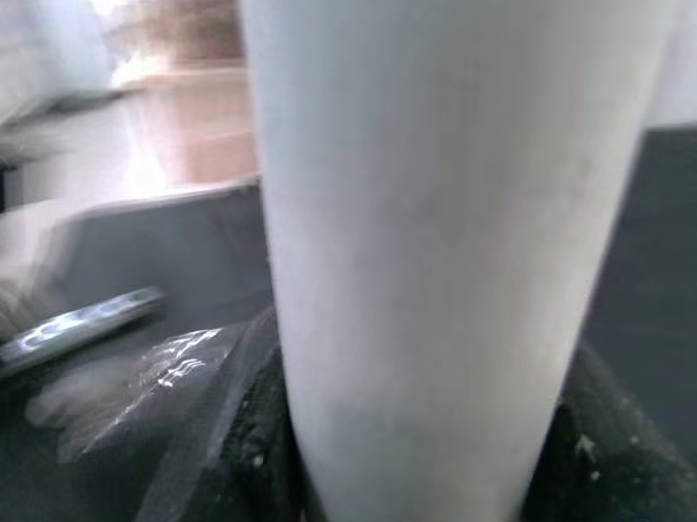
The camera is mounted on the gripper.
Input: How far do you reckon point x=379, y=514 is from point x=617, y=389? Answer in inches.
Output: 1.4 inches.
Input: I need the actual distance from point x=251, y=383 to point x=303, y=497, not the on-screen one. Answer in inches.
Output: 0.7 inches.
Input: Give me the direct distance from point x=594, y=32 to point x=308, y=457. Answer in inches.
Output: 2.3 inches.
Input: I'd like the distance from the camera to point x=558, y=405. Answer in inches.
Output: 2.4 inches.
Input: Let me know the depth of point x=379, y=514. Answer in inches.
Output: 2.4 inches.
Input: How far does the camera sit from point x=308, y=457? Answer in inches.
Output: 2.5 inches.
Input: Please tell me the depth of point x=617, y=389 as seen from the camera. Answer in inches.
Output: 2.4 inches.
Input: Estimate how far from the lens point x=303, y=497 is. Answer in inches.
Output: 2.6 inches.
